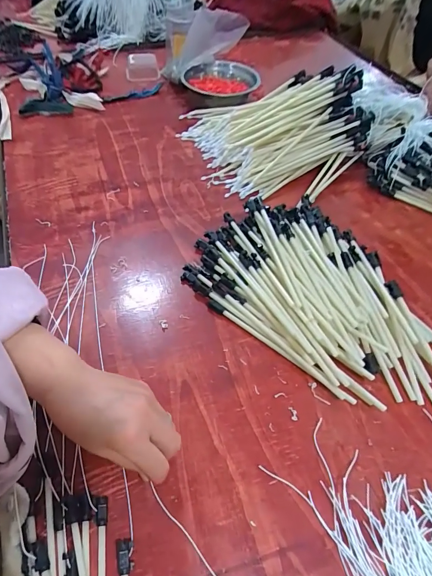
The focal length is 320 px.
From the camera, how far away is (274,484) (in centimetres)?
29.1

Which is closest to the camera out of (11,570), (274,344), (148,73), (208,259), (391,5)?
(11,570)

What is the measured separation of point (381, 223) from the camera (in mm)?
598

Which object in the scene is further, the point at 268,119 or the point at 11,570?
the point at 268,119

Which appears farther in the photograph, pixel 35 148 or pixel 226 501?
pixel 35 148

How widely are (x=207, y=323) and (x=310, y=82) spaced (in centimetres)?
49.1

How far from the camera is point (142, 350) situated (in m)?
0.366

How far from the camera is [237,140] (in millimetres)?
646

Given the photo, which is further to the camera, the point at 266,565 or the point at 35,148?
the point at 35,148

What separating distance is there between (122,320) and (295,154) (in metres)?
0.434

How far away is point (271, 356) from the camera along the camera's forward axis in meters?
0.390

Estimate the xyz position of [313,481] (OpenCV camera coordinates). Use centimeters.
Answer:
(9.0, 18.8, 29.9)

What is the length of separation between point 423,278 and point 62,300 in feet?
1.626

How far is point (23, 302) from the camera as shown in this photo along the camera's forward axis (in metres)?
0.263

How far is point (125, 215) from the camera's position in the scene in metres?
0.536

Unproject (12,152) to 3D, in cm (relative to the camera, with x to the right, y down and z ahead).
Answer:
(-39.2, -24.8, 61.7)

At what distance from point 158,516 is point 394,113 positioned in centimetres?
73.8

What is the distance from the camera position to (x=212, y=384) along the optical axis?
1.160 feet

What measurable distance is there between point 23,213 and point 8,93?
0.464 m

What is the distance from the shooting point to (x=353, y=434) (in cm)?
33.9

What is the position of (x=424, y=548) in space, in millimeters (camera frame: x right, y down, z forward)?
(176, 226, 273)

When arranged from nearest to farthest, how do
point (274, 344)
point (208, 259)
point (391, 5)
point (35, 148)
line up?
1. point (274, 344)
2. point (208, 259)
3. point (35, 148)
4. point (391, 5)

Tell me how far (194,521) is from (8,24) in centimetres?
148.9
